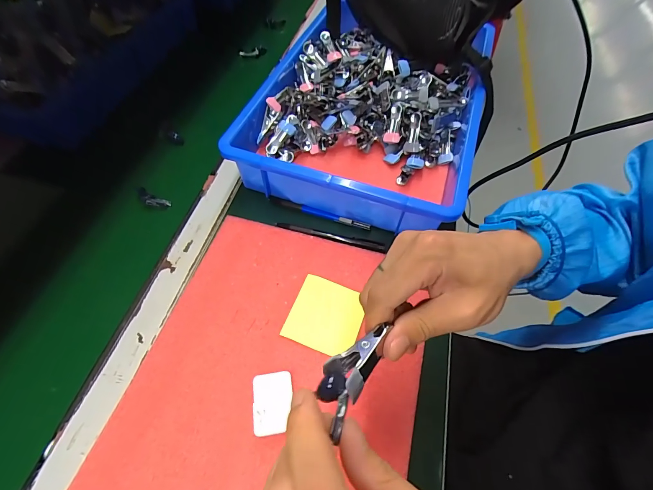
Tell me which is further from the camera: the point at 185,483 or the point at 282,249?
the point at 282,249

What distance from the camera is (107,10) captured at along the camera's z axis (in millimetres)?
531

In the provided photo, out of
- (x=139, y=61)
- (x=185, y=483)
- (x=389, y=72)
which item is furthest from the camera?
(x=139, y=61)

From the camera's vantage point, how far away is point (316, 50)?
1.637ft

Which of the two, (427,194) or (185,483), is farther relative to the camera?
(427,194)

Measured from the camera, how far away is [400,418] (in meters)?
0.30

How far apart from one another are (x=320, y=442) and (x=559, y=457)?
1.121 feet

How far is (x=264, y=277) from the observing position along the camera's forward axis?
376 millimetres

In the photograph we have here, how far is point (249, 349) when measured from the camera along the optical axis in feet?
1.09

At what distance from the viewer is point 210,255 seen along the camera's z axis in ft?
1.27

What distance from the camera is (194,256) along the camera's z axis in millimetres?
400

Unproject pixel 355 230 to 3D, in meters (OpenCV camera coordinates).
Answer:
(0.037, -0.018, 0.417)

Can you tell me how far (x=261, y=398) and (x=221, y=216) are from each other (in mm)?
238

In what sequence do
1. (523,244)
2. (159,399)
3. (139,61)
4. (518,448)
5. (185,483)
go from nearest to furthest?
(523,244) → (185,483) → (159,399) → (518,448) → (139,61)

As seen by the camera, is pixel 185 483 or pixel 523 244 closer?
pixel 523 244

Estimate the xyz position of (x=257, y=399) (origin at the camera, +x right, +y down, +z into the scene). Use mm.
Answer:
(-62, 138, 292)

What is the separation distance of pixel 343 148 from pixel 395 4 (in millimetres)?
239

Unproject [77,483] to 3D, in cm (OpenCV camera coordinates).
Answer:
(-20.5, 19.6, 26.9)

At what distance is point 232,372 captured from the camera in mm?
321

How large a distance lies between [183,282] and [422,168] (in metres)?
0.34

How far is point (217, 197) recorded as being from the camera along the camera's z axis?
1.457 ft

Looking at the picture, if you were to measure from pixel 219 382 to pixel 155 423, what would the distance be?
6.2 cm

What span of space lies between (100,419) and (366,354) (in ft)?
0.91
